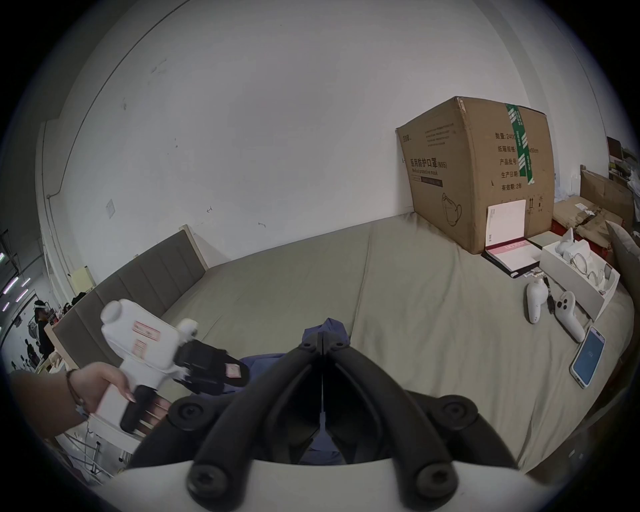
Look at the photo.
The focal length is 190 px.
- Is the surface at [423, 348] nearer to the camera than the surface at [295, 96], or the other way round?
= surface at [423, 348]
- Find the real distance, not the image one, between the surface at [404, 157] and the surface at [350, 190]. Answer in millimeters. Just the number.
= 366
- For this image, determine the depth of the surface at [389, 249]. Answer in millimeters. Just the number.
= 694
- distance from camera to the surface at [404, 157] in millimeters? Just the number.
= 890
